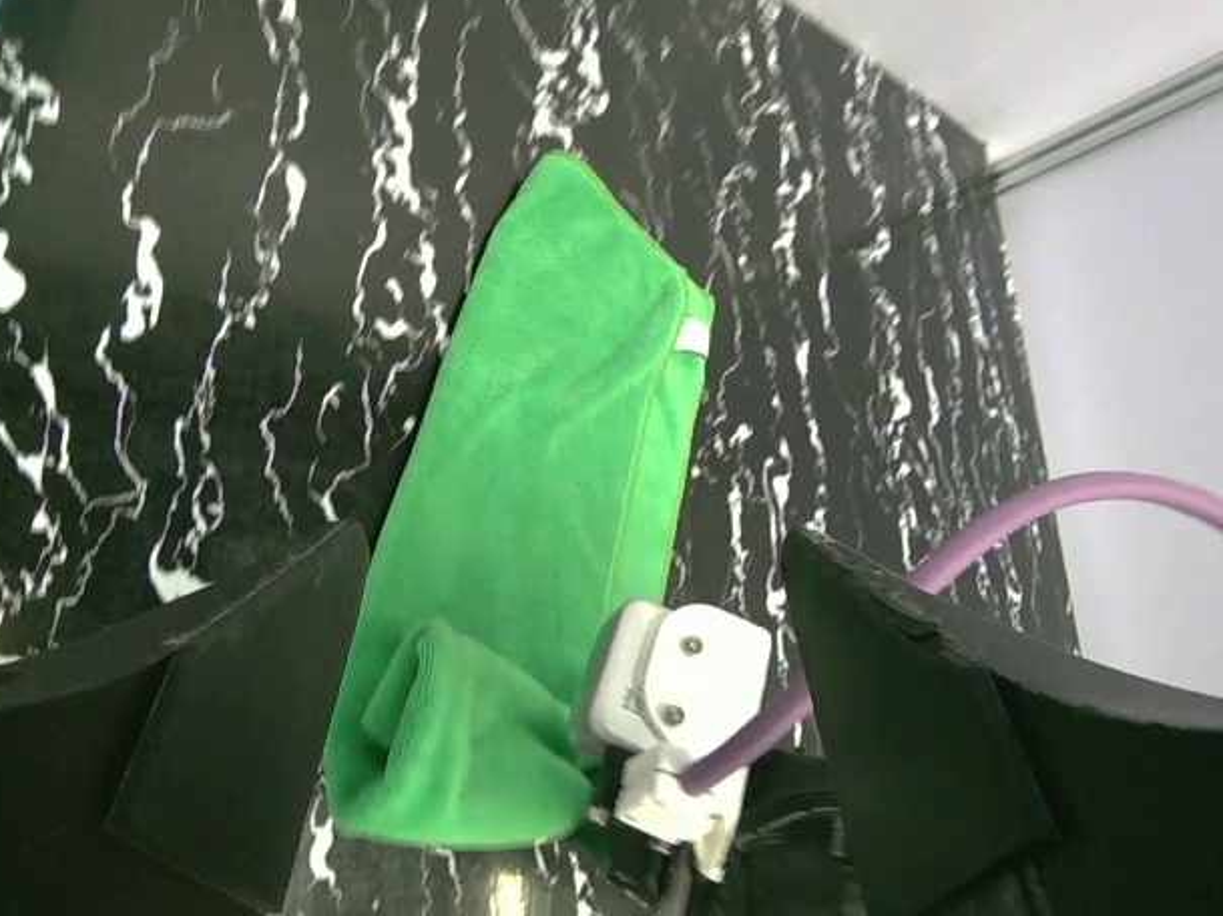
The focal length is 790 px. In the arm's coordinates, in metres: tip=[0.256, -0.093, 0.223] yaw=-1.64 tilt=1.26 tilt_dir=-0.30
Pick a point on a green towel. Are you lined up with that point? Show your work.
Green towel: at (533, 515)
Where the gripper would land if lowered vertically: (260, 618)
Gap right in the picture ≈ 0.125 m
Gap up in the picture ≈ 0.060 m
Picture right, in the arm's axes = (cos(yaw), sin(yaw)) = (cos(-1.64), sin(-1.64)) = (-0.069, -0.998)
Picture up, in the arm's axes = (-sin(yaw), cos(yaw)) = (0.998, -0.069)
Move = gap right · picture right + gap up · picture up = 0.125 · (-0.069, -0.998) + 0.060 · (0.998, -0.069) = (0.051, -0.129) m
New position = tip + move = (0.256, -0.093) + (0.051, -0.129) = (0.307, -0.222) m
Distance to move = √(0.051² + (-0.129)²) = 0.139 m
Lined up (within 0.02 m)? 0.139 ≥ 0.02, so no
